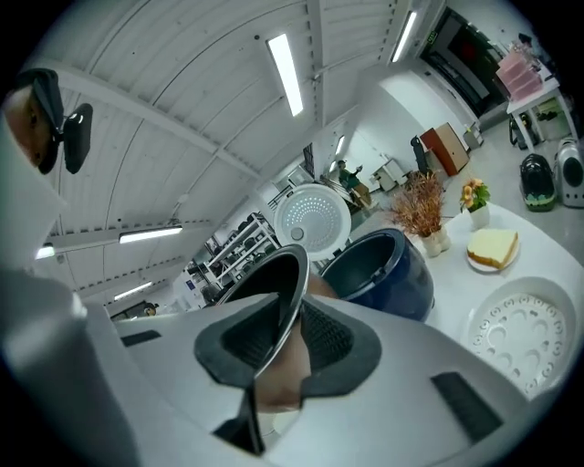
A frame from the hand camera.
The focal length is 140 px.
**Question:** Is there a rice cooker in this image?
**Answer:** yes

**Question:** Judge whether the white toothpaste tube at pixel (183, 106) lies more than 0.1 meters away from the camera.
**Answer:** This image doesn't seem to have a white toothpaste tube in it.

